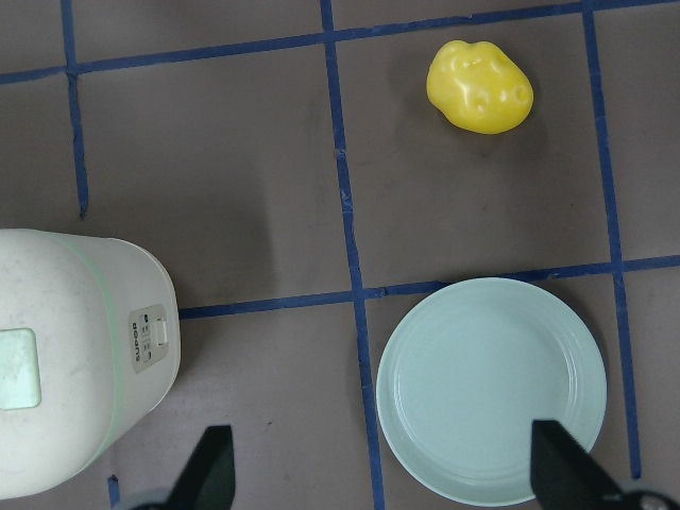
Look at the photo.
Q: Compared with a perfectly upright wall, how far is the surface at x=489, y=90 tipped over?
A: 82°
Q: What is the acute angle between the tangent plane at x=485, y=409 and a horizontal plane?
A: 1°
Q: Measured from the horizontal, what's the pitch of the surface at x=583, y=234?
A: 0°
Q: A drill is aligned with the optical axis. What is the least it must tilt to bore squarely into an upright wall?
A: 88°
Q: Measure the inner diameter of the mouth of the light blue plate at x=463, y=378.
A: 189 mm
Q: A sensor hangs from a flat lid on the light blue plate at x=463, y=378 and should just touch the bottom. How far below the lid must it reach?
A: 14 mm
